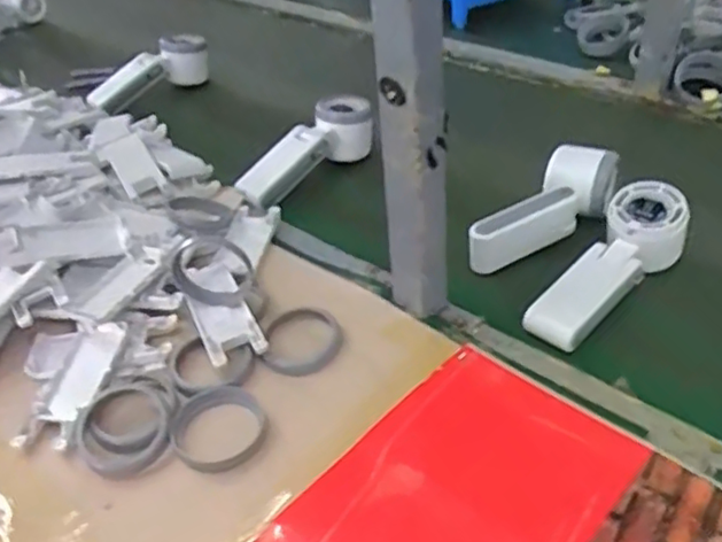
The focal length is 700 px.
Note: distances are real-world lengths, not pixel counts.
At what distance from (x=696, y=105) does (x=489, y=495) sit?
547 millimetres

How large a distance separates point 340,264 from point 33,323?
241 millimetres

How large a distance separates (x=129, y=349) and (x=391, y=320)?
194 mm

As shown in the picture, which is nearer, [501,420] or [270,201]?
[501,420]

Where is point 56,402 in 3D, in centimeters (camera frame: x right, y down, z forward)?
(-20.7, 8.9, 47.6)

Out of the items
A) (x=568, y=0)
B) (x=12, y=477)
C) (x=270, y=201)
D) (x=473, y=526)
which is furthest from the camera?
(x=568, y=0)

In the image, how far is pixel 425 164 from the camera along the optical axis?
0.445m

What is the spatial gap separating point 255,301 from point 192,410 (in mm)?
104

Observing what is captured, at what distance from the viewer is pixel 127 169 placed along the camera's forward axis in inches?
29.48

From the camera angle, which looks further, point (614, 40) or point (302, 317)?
point (614, 40)

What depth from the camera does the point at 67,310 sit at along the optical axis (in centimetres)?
53.3

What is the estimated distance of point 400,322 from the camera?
52.1 cm

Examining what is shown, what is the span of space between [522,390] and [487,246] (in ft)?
0.461

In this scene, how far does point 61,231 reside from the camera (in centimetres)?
57.3

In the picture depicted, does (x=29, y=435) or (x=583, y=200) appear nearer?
(x=29, y=435)

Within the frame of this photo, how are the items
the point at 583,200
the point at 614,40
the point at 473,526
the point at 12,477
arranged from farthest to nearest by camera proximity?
the point at 614,40 > the point at 583,200 > the point at 12,477 > the point at 473,526

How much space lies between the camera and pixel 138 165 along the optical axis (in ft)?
2.468

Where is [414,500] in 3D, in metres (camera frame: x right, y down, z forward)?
(0.032, 0.135, 0.413)

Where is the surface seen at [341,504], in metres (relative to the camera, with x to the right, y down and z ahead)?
(-0.011, 0.137, 0.411)

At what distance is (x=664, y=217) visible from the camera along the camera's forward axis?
1.772 feet

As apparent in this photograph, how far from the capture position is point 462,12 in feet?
3.152

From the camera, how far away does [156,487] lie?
430 mm

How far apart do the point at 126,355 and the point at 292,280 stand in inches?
5.30
